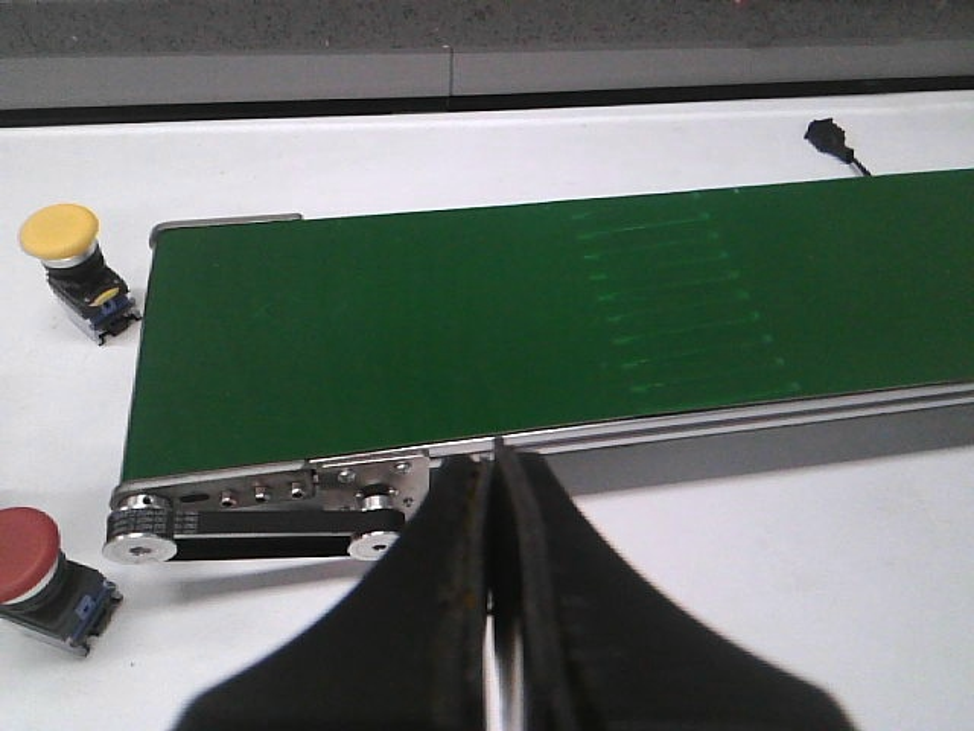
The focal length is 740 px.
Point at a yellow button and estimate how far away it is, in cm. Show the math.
Pixel: (58, 232)
Edges: (20, 232), (96, 232)
Apparent size = 96 - 20 = 76 px
Real size ≈ 3.8 cm
Distance = focal length * real size / apparent size = 740 * 3.8 / 76 = 37.0 cm
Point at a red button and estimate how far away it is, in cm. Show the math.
Pixel: (28, 532)
Edges: (29, 507), (29, 591)
Apparent size = 591 - 507 = 84 px
Real size ≈ 3.3 cm
Distance = focal length * real size / apparent size = 740 * 3.3 / 84 = 29.1 cm
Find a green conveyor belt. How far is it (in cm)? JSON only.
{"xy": [337, 335], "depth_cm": 36.4}
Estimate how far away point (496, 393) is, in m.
0.35
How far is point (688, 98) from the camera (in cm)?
61.4
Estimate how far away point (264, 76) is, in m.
0.55
